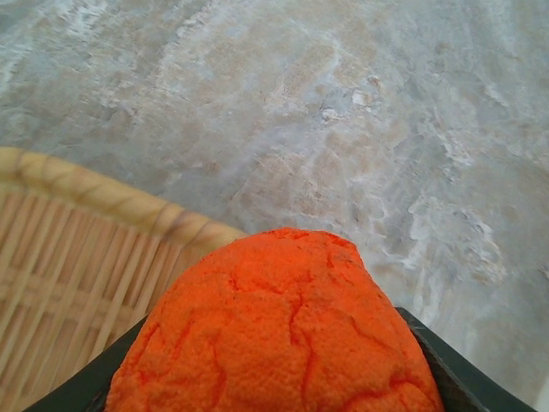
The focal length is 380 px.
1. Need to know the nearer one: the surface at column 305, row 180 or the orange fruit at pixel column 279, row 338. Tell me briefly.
The nearer one is the orange fruit at pixel column 279, row 338.
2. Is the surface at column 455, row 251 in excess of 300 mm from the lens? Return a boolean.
false
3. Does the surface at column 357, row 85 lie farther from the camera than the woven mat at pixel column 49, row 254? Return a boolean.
true
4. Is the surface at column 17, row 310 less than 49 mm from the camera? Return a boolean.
false
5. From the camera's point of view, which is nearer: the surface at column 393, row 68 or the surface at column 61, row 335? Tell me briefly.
Going with the surface at column 61, row 335.
